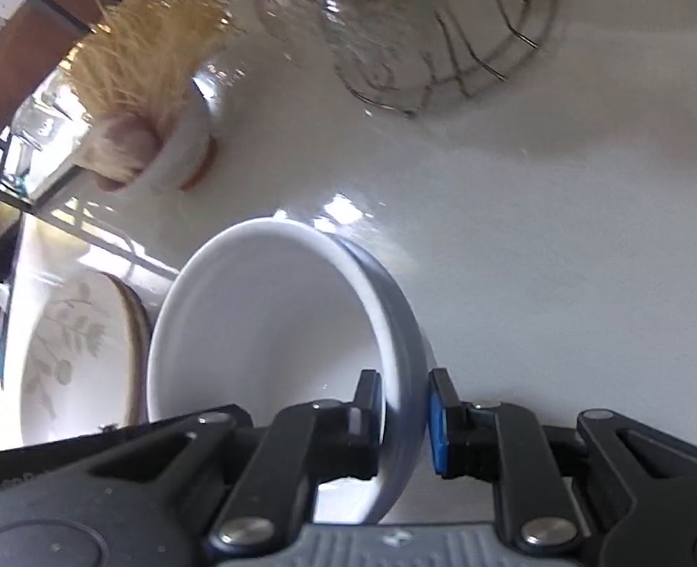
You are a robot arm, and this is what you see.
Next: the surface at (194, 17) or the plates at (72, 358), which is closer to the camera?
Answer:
The surface at (194, 17) is nearer.
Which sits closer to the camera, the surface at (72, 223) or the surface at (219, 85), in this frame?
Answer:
That's the surface at (219, 85).
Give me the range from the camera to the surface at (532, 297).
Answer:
Estimated at 24.9 cm.
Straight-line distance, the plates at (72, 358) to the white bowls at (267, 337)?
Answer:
Somewhere around 29.6 cm.
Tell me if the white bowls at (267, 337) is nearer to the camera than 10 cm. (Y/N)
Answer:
N
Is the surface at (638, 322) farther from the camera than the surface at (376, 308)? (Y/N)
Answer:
Y
